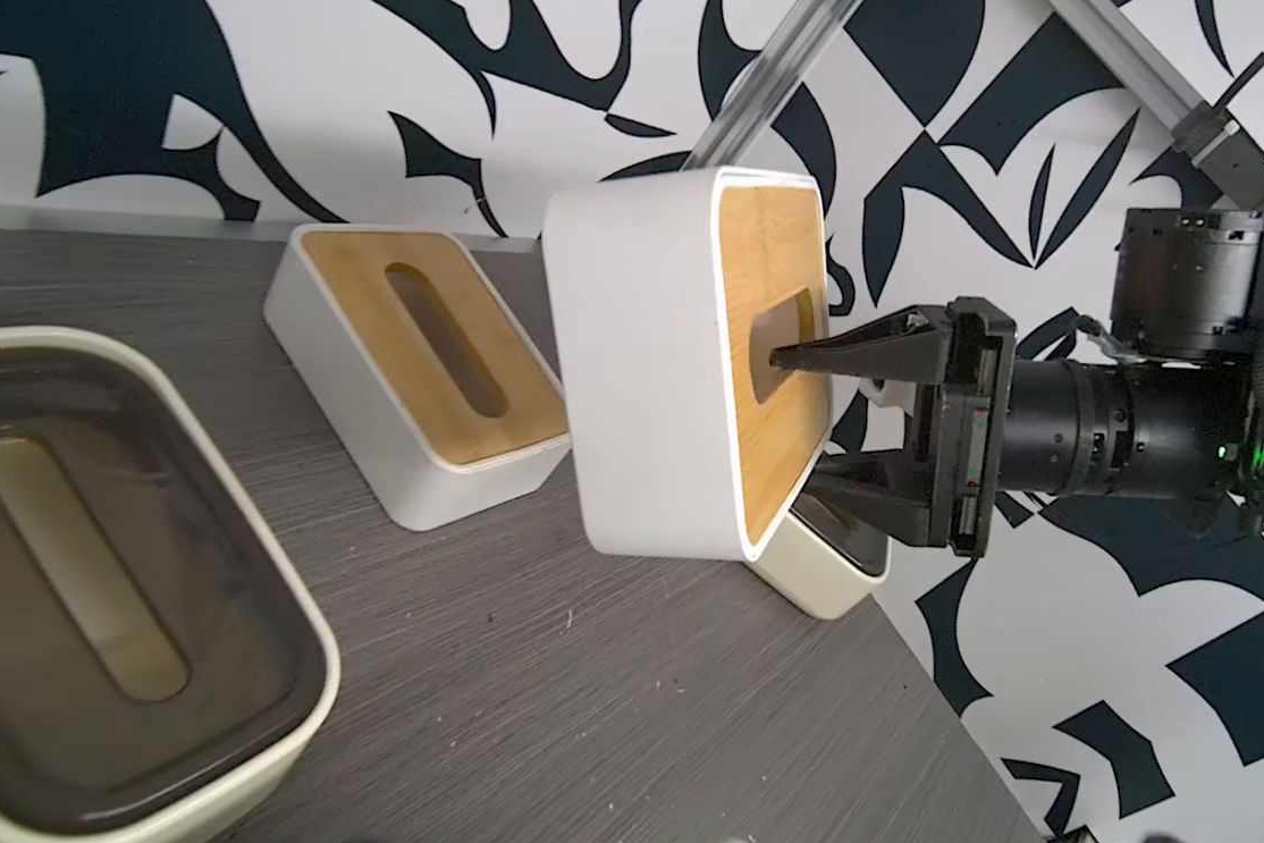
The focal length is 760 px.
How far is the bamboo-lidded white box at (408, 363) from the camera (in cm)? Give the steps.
Actual size ≈ 13.3 cm
Edges: (326, 416), (503, 303)
Size in the image = √((503 − 326)² + (416 − 303)²) = 210 px
Depth = focal length × actual size / size in the image = 760 × 13.3 / 210 = 48.1 cm
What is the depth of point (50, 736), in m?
0.243
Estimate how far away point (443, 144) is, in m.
0.604
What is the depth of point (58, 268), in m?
0.407
